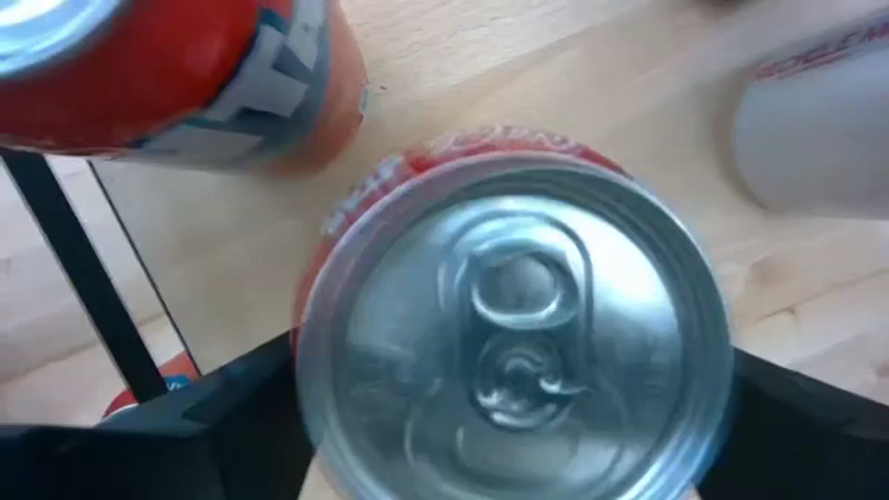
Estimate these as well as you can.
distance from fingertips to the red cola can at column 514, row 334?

0.041 meters.

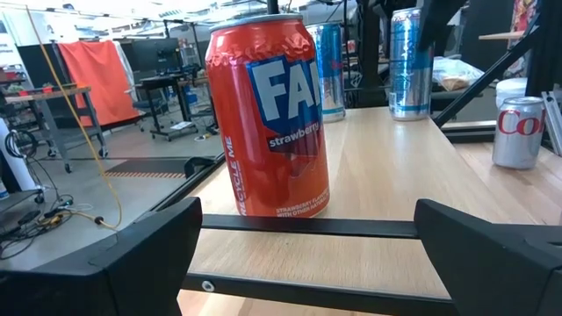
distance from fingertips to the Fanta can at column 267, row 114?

0.064 meters.

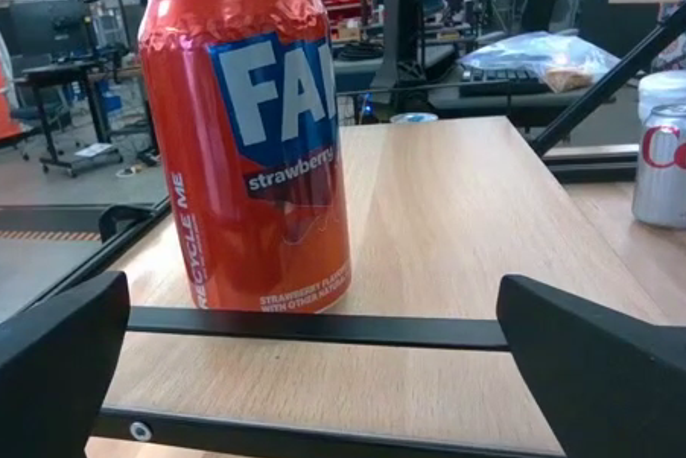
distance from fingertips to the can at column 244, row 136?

0.064 meters.

